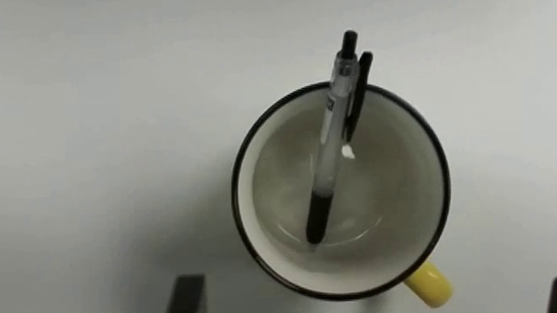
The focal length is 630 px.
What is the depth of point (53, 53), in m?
0.352
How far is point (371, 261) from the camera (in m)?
0.311
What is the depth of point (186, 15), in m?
0.349
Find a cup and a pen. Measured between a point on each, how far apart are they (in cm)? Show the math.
Cup: at (391, 205), depth ≈ 33.4 cm
Pen: at (345, 68), depth ≈ 24.9 cm
Difference in the image plane ≈ 6.2 cm
Depth difference = 33.4 - 24.9 = 8.5 cm
Straight-line distance = sqrt(difference in the image plane^2 + depth difference^2) = sqrt(6.2^2 + 8.5^2) = 10.5 cm
